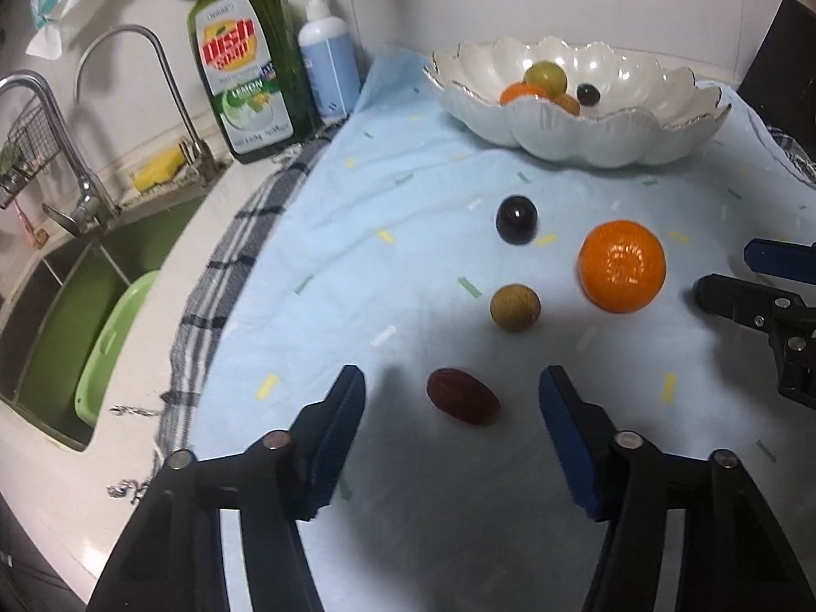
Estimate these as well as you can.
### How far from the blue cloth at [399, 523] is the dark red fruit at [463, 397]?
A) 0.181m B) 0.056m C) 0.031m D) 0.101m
B

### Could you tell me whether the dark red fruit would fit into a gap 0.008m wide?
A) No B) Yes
A

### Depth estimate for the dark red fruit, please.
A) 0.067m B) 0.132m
B

